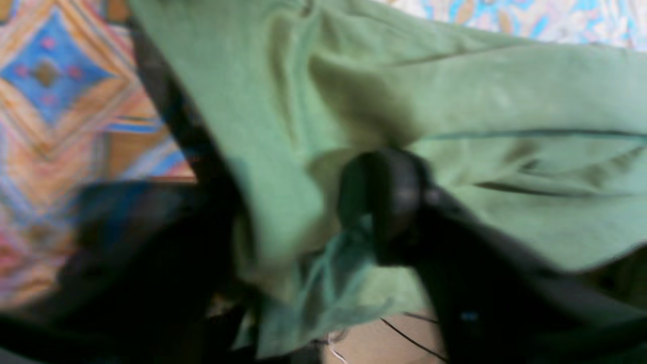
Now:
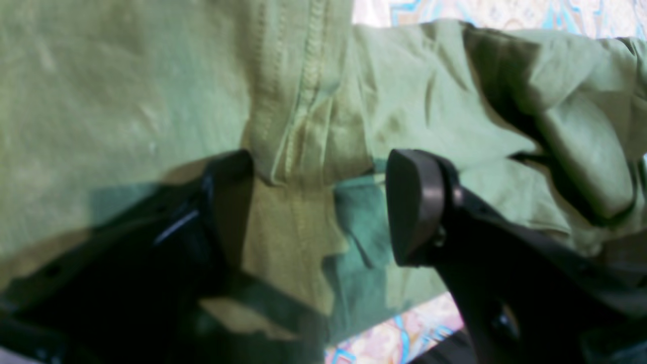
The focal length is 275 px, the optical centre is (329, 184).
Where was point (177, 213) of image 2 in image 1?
on the gripper
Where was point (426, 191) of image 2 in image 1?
moved
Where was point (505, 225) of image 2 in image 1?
on the gripper
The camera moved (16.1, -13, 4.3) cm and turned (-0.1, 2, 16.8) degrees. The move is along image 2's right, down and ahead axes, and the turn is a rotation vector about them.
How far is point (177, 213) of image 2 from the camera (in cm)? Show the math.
Same point in image 1: it moves with the camera, so can't triangulate
Depth by eye ≈ 7.3 cm
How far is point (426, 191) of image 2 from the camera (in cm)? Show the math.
Same point in image 1: it moved, so can't triangulate
Depth by eye ≈ 7.8 cm
